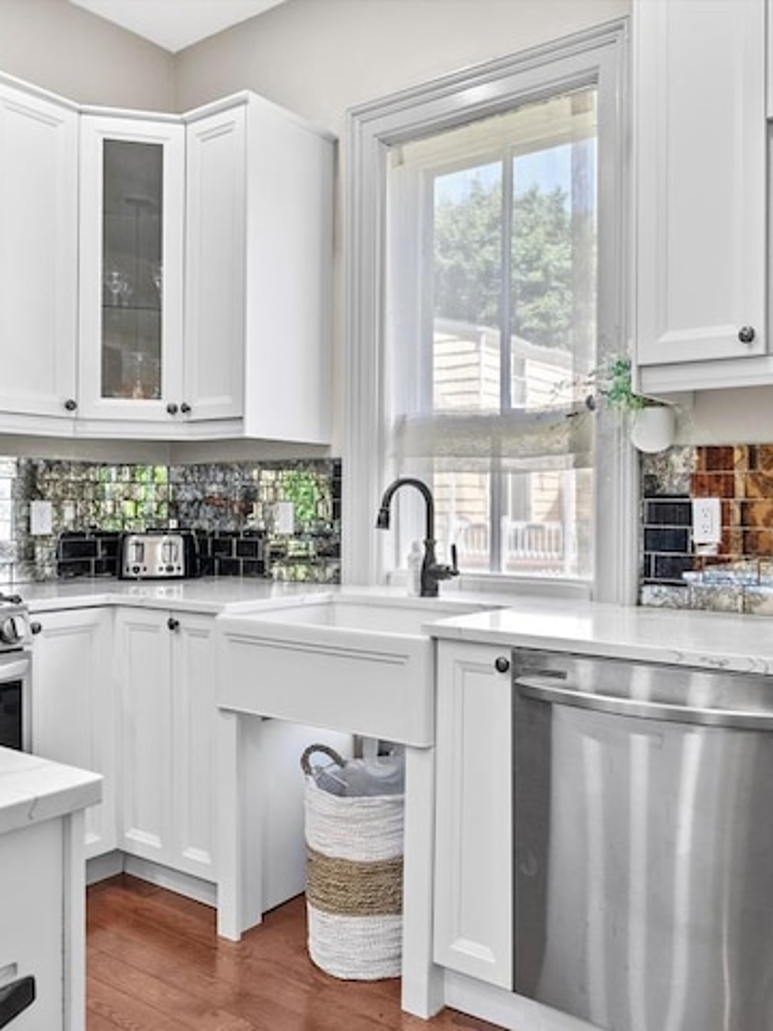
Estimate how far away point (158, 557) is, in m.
3.430
